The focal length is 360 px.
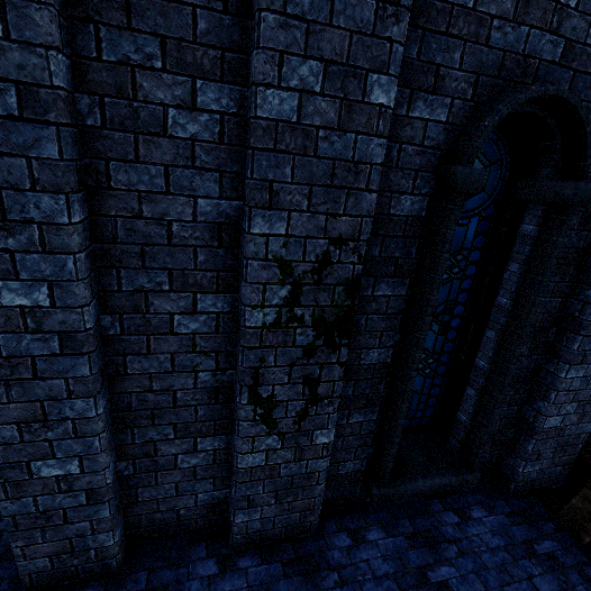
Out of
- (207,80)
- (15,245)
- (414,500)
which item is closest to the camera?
(15,245)

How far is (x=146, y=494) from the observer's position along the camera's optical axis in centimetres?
352

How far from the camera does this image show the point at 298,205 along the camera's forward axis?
8.73 feet

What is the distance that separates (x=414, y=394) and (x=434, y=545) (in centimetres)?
173

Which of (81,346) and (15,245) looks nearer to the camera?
(15,245)

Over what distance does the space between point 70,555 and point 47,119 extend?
11.8 feet

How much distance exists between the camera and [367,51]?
8.03 ft

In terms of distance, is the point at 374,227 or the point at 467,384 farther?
the point at 467,384

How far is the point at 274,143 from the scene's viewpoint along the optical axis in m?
2.48

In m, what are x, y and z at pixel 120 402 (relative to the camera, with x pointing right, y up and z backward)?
(-1.53, -0.95, -3.12)

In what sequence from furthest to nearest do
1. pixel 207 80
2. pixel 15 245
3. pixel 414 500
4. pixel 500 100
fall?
pixel 414 500 → pixel 500 100 → pixel 207 80 → pixel 15 245

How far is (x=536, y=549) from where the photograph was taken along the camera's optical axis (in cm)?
406

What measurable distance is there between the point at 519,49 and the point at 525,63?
12 centimetres

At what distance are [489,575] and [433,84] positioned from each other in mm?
4889

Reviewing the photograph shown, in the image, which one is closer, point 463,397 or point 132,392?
point 132,392

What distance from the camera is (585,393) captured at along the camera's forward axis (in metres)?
4.42

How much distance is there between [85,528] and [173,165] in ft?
10.6

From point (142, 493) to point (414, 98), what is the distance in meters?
4.35

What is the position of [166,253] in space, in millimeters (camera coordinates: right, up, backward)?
(-989, 314, -2808)

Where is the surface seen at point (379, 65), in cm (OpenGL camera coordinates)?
(56, 152, -250)

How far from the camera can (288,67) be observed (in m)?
2.36

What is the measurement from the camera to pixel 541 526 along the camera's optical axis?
4.38m

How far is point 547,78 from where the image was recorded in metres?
3.16
